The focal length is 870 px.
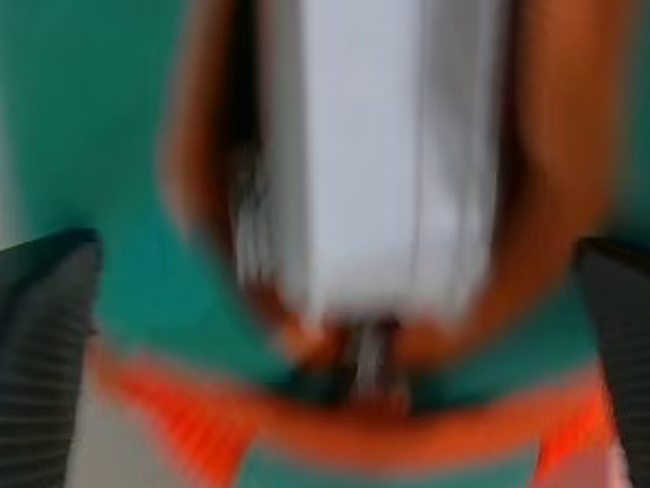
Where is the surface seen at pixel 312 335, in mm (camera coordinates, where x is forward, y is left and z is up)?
(116, 2, -12)

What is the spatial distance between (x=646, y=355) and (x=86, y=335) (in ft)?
0.186

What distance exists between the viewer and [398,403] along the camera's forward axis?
122mm

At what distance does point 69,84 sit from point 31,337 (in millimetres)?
25

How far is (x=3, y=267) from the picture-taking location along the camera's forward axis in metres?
0.083

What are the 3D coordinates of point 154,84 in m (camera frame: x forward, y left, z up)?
(0.085, 0.017, 0.016)

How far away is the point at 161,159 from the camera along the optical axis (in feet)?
0.299

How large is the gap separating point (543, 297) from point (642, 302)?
0.73 inches

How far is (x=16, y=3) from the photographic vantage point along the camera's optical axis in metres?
0.077

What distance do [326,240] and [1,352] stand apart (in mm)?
39

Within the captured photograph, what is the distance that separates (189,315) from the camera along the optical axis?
0.109m

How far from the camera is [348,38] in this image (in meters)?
0.086

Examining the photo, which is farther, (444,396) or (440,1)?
(444,396)

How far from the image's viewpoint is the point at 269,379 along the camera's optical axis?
0.120 metres

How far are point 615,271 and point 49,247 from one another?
58 millimetres

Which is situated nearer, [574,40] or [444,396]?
[574,40]

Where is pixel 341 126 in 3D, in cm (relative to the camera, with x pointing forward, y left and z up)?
(9.1, -0.2, 1.2)

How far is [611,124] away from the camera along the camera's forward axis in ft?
0.288

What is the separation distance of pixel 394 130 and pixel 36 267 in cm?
3.9

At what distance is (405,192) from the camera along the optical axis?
94 mm
